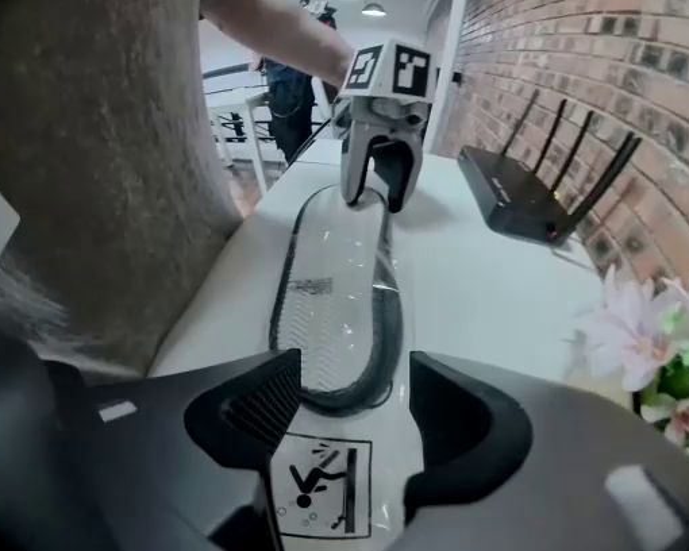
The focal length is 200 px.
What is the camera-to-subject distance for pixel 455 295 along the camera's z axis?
8.14 inches

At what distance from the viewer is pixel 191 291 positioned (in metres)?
0.208

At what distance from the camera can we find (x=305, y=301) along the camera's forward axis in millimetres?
199

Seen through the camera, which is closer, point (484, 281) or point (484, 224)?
point (484, 281)

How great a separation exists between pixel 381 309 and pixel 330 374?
2.95 inches

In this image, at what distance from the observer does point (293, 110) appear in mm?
1099

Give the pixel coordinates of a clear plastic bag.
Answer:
(320,486)

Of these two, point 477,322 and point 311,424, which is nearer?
point 311,424

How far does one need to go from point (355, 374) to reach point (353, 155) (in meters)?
0.218

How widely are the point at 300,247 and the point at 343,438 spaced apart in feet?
0.641

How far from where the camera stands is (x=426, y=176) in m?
0.348

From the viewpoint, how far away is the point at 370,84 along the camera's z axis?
14.5cm

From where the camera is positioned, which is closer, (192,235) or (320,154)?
(192,235)

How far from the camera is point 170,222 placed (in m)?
0.165

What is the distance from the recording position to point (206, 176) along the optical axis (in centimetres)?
19.5

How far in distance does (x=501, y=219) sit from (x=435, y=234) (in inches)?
4.44

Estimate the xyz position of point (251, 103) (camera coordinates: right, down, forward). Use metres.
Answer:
(-0.595, -1.045, 0.938)

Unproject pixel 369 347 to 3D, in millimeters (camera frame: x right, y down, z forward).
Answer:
(21, 64, 174)
